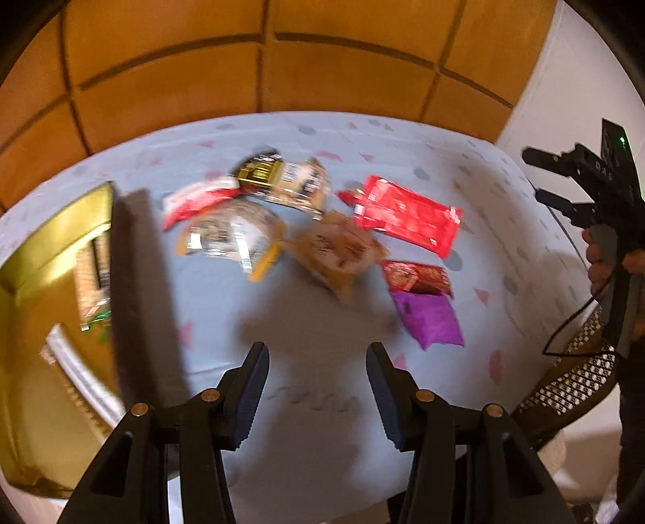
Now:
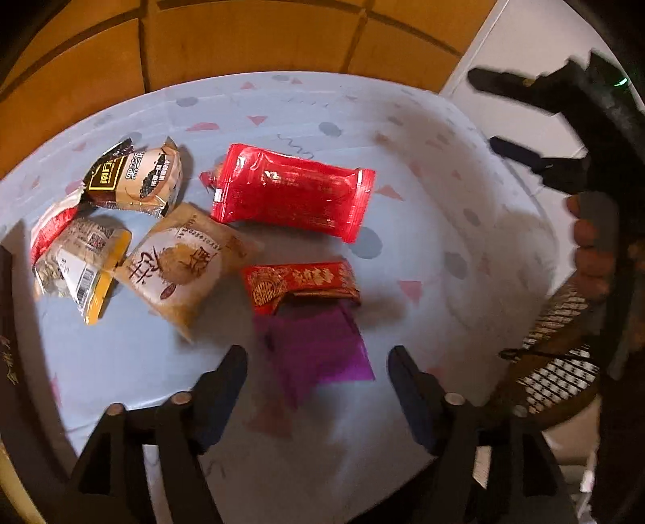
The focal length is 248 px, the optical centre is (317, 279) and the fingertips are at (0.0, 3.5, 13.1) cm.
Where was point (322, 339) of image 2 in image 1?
[436, 311]
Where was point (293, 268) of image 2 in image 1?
[416, 265]
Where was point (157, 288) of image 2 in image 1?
[334, 260]
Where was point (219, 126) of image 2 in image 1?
[340, 157]
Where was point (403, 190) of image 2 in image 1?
[474, 227]
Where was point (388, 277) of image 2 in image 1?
[467, 285]
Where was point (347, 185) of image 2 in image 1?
[445, 217]
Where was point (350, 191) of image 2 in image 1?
[447, 222]
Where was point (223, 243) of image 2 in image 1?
[369, 242]
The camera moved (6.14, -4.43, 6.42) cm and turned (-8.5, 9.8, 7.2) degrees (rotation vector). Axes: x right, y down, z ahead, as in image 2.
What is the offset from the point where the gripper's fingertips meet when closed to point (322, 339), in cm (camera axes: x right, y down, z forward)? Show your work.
Same point in image 1: (436, 311)
Lens distortion: small
Without the rotation = (436, 311) rotated by (8.5, -9.8, -7.2) degrees = (388, 262)
Parallax in y = 262 - 339 = -77 px
Pixels from centre = 262 - 279 = -17 px
Depth = (focal length * move down - pixels from centre * move ahead) / parallax = (248 * (-4.43) - (-17) * 6.42) / (-77) = (-1098.64 - (-109.14)) / (-77) = -989.5 / (-77) = 12.9 cm
Right of the camera = (x - centre x) * depth / focal length = (322 - 317) * 12.9 / 248 = 0.3 cm
Down from the camera = (y - centre y) * depth / focal length = (339 - 279) * 12.9 / 248 = 3.1 cm
Offset = (right, down, depth) - fingertips = (0.3, 3.1, 12.9) - (0.0, 3.5, 13.1) = (0.3, -0.4, -0.2) cm
Between the fingers? yes
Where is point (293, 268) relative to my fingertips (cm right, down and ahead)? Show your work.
Same point in image 1: (416, 265)
Lens distortion: too large to triangulate
Estimated depth: about 15.4 cm
Right of the camera = (x - centre x) * depth / focal length = (293 - 317) * 15.4 / 248 = -1.5 cm
Down from the camera = (y - centre y) * depth / focal length = (268 - 279) * 15.4 / 248 = -0.7 cm
Offset = (right, down, depth) - fingertips = (-1.5, -0.7, 15.4) - (0.0, 3.5, 13.1) = (-1.5, -4.2, 2.3) cm
Between the fingers? no
